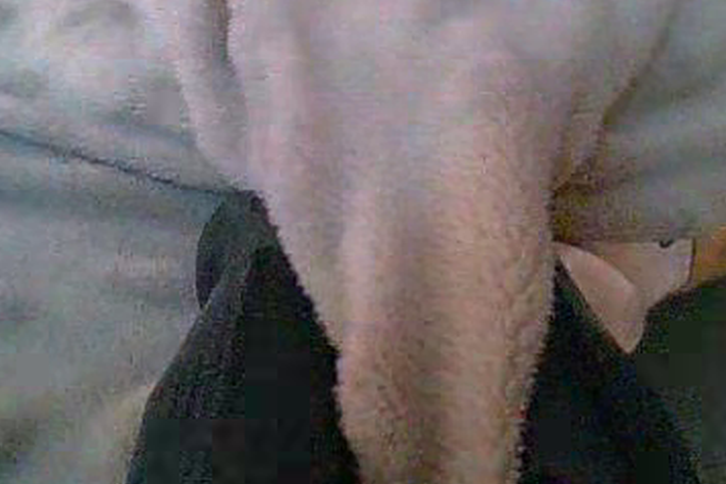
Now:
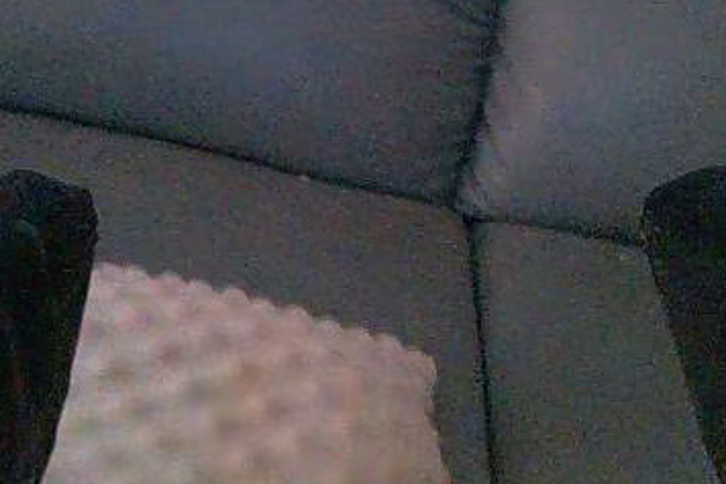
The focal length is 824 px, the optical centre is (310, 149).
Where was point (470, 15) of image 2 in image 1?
out of view
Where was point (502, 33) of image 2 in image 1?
out of view
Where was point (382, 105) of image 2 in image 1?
out of view
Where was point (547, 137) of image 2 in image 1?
out of view
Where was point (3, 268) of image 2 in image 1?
on the gripper
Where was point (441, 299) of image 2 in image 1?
out of view
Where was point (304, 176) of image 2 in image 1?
out of view
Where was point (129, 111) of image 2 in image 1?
out of view
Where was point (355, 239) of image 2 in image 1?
out of view
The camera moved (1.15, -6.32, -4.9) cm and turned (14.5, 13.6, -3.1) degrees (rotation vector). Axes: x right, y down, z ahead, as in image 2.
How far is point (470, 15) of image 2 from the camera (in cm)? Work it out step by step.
In image 1: out of view, so can't triangulate
Estimated depth ≈ 55.8 cm
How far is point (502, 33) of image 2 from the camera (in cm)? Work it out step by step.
In image 1: out of view, so can't triangulate
Estimated depth ≈ 55.8 cm
